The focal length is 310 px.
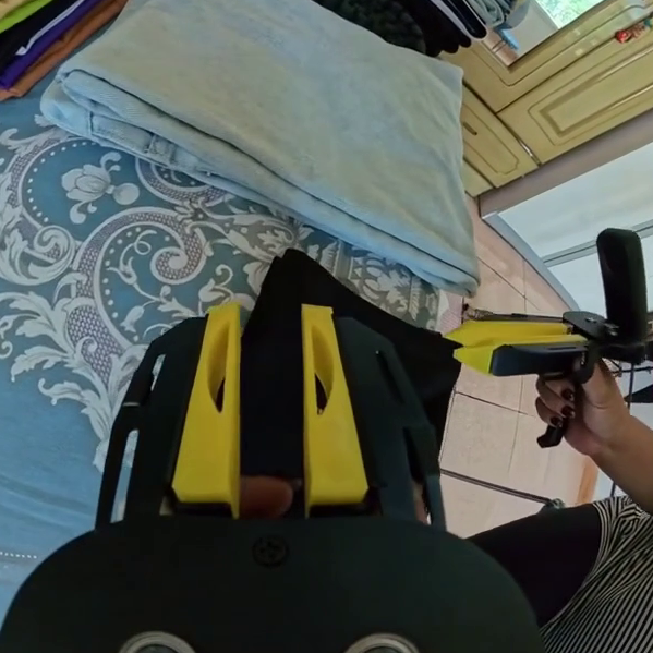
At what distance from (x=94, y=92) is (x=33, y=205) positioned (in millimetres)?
91

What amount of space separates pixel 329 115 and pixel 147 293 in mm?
198

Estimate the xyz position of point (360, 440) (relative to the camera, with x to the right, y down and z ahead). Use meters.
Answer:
(0.009, 0.029, 0.075)

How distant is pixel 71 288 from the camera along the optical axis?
14.7 centimetres

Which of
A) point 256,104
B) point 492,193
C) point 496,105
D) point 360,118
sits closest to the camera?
point 256,104

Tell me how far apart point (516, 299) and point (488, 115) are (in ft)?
3.206

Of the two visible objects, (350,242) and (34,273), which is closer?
(34,273)

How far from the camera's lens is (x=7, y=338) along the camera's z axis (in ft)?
0.397

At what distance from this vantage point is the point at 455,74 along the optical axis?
1.056ft

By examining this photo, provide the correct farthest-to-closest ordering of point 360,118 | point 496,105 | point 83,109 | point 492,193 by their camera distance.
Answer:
point 492,193 > point 496,105 > point 360,118 > point 83,109

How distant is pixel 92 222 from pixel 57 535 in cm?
21.5

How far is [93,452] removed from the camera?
0.468 ft

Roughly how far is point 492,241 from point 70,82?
176.3 centimetres

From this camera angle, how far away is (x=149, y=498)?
0.175 ft

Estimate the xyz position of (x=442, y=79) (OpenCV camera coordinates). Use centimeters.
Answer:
(16.6, -31.5, 31.1)

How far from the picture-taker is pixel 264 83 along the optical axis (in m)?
0.184

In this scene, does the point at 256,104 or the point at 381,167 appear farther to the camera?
the point at 381,167

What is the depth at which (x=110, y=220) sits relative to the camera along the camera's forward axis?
0.163 metres

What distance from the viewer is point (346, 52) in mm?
242

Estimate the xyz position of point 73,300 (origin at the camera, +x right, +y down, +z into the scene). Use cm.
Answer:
(-15.6, -1.6, 14.7)

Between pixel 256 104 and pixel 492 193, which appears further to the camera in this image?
pixel 492 193

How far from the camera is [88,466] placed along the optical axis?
0.140 m

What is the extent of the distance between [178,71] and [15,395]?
0.236 meters
